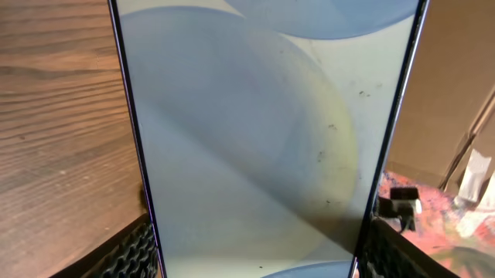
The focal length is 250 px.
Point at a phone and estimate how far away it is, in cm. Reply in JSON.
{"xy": [265, 79], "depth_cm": 6.7}
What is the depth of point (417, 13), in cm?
6.0
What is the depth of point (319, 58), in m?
0.07
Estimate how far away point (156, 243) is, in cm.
8.0
